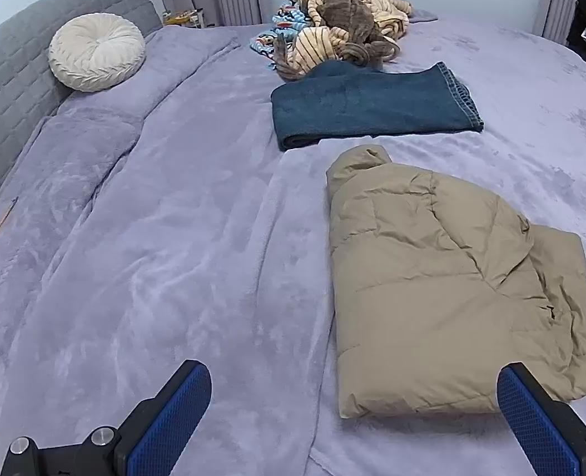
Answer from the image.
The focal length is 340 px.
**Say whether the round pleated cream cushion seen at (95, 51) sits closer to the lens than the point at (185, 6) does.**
Yes.

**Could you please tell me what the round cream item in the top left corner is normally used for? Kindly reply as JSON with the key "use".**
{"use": "supporting or cushioning someone who is sitting or lying down"}

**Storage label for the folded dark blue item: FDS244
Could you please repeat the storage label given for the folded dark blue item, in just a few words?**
It is FDS244.

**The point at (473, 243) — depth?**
324 mm.

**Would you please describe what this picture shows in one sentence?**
A gripper's two dark and blue fingers reach in over a soft lavender cover, on which lie a tan padded garment, a folded dark blue cloth item, a pile of patterned fabrics and a round cushion.

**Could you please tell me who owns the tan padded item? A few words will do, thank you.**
Sorry, the photo can't show that.

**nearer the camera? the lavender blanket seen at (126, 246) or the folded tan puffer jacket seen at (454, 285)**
The folded tan puffer jacket.

